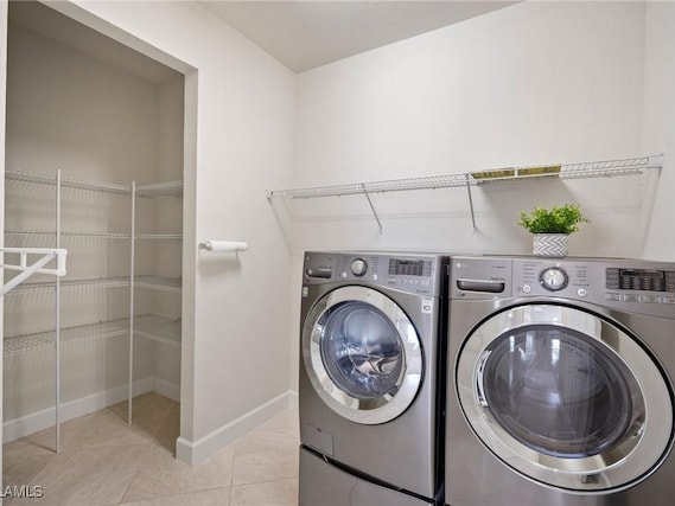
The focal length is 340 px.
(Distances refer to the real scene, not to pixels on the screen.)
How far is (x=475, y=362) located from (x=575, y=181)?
1086 millimetres

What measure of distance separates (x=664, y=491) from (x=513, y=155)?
140 centimetres

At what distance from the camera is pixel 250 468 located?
1757 millimetres

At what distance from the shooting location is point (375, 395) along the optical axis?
4.23 feet

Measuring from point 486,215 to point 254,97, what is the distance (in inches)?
61.2

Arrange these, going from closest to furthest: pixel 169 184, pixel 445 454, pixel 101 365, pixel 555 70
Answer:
1. pixel 445 454
2. pixel 555 70
3. pixel 169 184
4. pixel 101 365

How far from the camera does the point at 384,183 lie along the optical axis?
200cm

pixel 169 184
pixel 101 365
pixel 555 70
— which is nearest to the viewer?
pixel 555 70

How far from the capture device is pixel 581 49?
1.56 meters

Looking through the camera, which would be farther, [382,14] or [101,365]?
[101,365]

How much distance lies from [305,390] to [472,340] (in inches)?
29.5

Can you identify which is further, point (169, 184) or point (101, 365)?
point (101, 365)

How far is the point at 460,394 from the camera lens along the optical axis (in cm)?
111

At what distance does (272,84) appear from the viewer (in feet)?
7.36

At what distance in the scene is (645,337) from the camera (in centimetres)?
89

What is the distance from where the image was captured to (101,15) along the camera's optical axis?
1.38 m

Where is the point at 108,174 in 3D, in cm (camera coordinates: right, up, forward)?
(-161, 55, 237)

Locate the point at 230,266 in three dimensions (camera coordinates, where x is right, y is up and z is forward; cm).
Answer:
(-62, -8, 197)

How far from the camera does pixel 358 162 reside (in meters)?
2.18

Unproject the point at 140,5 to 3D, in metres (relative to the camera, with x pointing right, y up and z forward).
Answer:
(-0.88, 1.11, 1.51)

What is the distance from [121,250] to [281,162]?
1.34 m

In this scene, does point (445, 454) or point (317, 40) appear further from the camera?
point (317, 40)

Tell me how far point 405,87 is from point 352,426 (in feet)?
6.09
